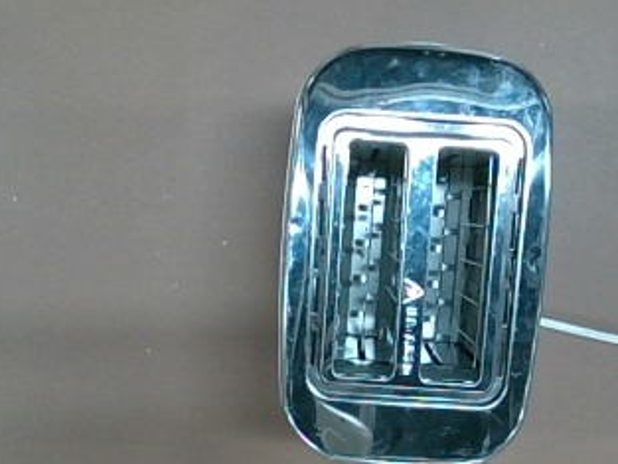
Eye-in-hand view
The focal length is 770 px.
Input: Does the camera see the spot at (72, 16) at a greater distance than the spot at (291, 226)?
Output: Yes
Input: What distance separates the spot at (271, 214) from the camera? A rough figure will do.
Output: 63 centimeters
Input: Tell me the depth offset from the spot at (316, 131) to the spot at (56, 4). A rough figure will do.
Output: 19 centimeters
Input: Give me the depth of the spot at (143, 257). A rough figure will do.
Output: 63 centimeters
Input: the depth at the spot at (32, 232)? A rough figure will do.
Output: 64 centimeters
Input: Q: distance between the spot at (316, 131) and the spot at (143, 257)? A rough figure will do.
Output: 25 centimeters
